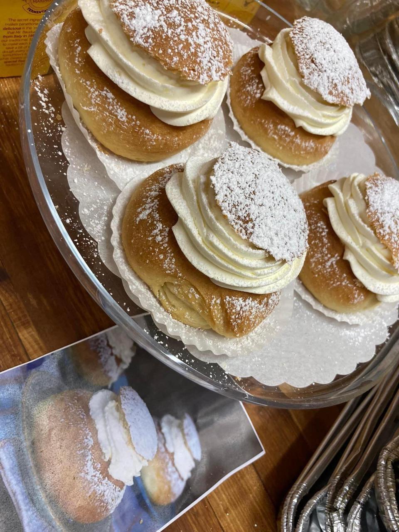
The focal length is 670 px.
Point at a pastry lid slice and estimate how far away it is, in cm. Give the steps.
Position in the image: (260, 203)
Endpoints: (224, 151), (299, 256)
Span in pixels = √((299 - 224)² + (256 - 151)²) = 129 px
Real span ≈ 5.9 cm
Depth = focal length · real span / span in pixels = 670 · 5.9 / 129 = 30.6 cm
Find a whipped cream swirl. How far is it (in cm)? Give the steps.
Position in the image: (221, 237)
Endpoints: (170, 178), (270, 292)
Span in pixels = √((270 - 170)² + (292 - 178)²) = 152 px
Real span ≈ 6.9 cm
Depth = focal length · real span / span in pixels = 670 · 6.9 / 152 = 30.4 cm
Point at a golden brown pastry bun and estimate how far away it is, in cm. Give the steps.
Position in the image: (178, 270)
Endpoints: (128, 203), (240, 336)
Span in pixels = √((240 - 128)² + (336 - 203)²) = 174 px
Real span ≈ 8.1 cm
Depth = focal length · real span / span in pixels = 670 · 8.1 / 174 = 31.2 cm
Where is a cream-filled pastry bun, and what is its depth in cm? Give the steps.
Position in the image: (217, 238)
Endpoints: (139, 277), (299, 198)
Span in pixels = √((299 - 139)² + (277 - 198)²) = 178 px
Real span ≈ 8.2 cm
Depth = focal length · real span / span in pixels = 670 · 8.2 / 178 = 30.9 cm
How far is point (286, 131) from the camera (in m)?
0.382
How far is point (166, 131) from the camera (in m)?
0.331
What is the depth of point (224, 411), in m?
0.351
